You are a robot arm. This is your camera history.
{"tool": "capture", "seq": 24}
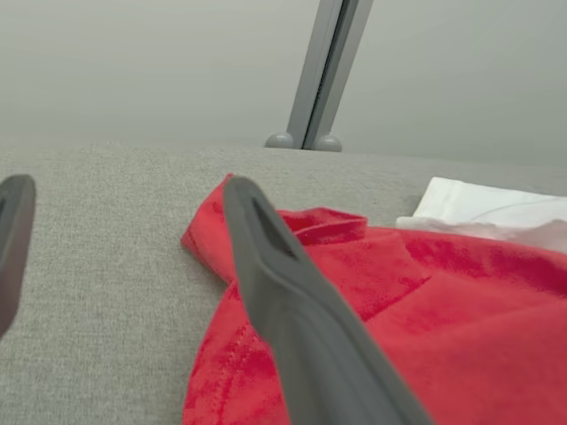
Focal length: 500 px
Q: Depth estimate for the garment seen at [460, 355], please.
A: About 20.3 cm
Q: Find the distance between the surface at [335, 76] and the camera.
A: About 70.4 cm
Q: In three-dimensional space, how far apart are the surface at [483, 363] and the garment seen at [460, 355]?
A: About 0.9 cm
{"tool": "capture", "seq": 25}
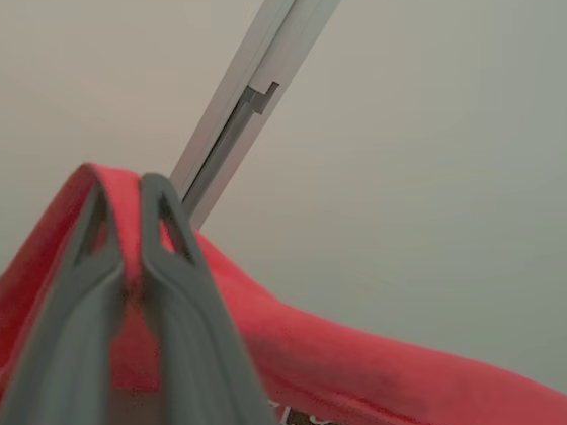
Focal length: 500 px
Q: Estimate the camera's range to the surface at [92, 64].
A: About 39.2 cm
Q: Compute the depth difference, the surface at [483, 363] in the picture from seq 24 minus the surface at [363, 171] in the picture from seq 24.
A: About -20.2 cm
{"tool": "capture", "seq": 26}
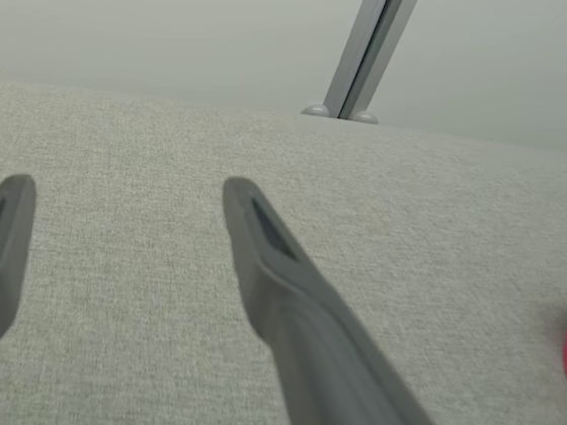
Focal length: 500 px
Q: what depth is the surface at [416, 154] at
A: About 39.3 cm
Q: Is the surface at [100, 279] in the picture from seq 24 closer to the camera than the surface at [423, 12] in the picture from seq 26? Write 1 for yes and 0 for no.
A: 1
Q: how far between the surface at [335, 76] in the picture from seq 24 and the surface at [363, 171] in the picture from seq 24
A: About 33.5 cm
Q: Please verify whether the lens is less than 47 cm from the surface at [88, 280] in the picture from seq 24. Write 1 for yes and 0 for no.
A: 1
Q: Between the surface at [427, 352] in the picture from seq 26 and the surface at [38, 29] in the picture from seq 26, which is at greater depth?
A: The surface at [38, 29] in the picture from seq 26
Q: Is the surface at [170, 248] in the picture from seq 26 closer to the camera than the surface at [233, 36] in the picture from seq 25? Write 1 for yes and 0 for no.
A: 1
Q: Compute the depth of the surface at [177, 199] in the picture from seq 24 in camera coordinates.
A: About 31.5 cm
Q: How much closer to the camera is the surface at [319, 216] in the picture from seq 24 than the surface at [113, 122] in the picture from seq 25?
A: 18.2 cm
